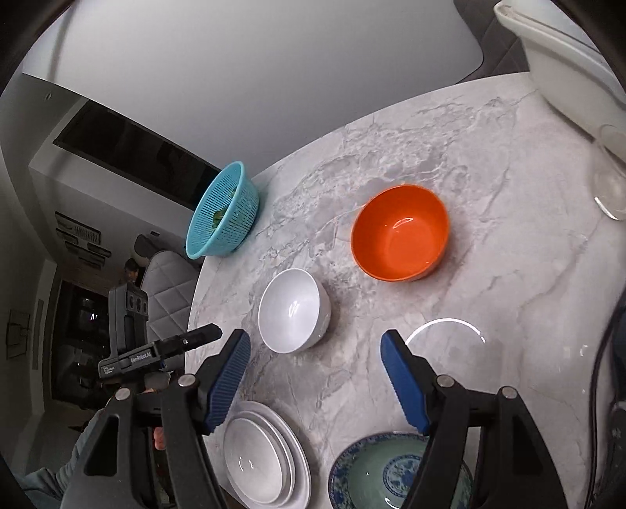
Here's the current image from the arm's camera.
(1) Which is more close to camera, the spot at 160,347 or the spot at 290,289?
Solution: The spot at 160,347.
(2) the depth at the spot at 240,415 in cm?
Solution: 32.6 cm.
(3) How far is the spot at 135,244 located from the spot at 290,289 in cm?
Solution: 223.1 cm.
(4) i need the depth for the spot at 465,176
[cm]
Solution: 24.4 cm.
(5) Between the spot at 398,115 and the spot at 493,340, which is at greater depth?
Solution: The spot at 398,115.
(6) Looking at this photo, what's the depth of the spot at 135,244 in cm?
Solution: 180.9 cm.
